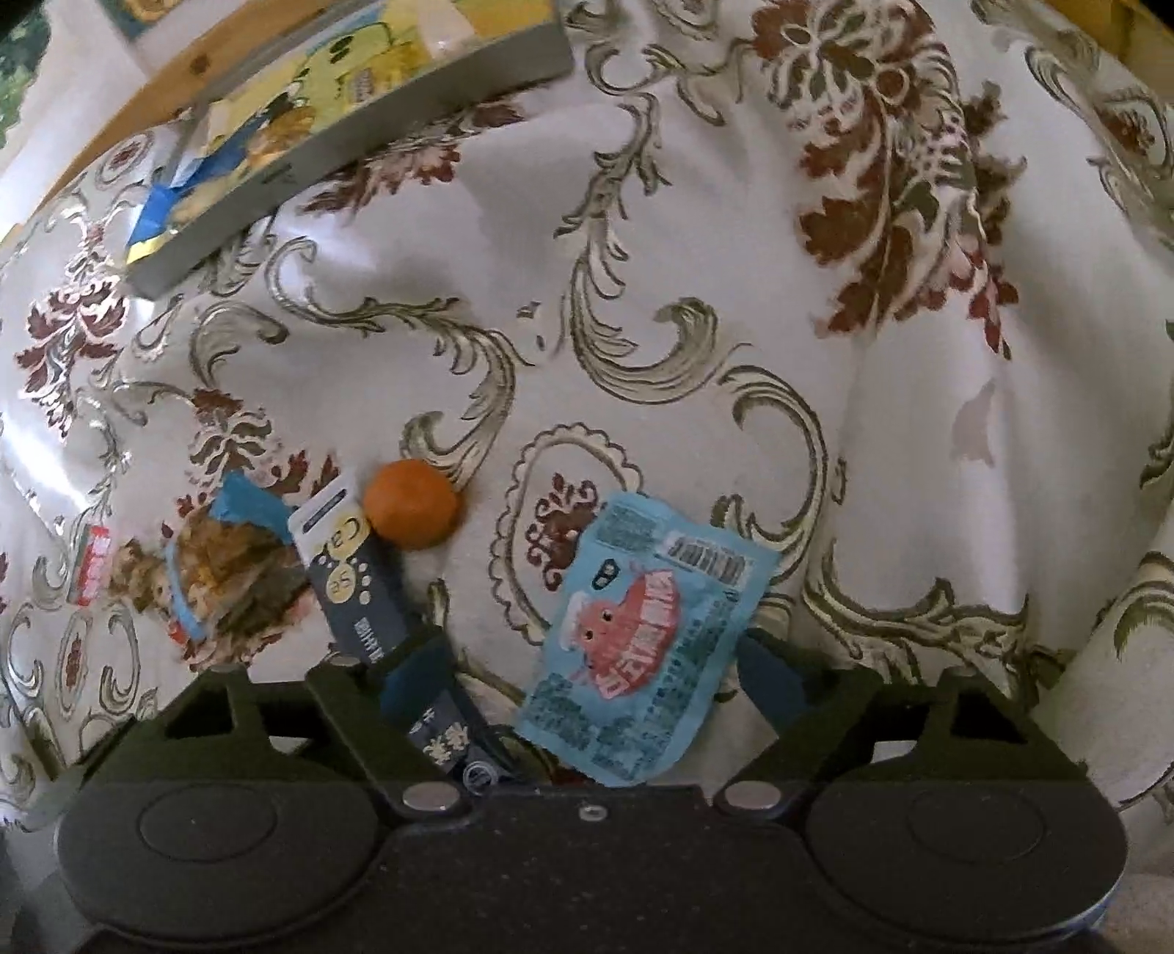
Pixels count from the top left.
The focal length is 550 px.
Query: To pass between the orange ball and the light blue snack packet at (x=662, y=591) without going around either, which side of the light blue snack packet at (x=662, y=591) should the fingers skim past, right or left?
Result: left
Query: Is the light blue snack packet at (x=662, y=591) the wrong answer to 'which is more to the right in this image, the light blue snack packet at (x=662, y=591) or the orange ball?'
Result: no
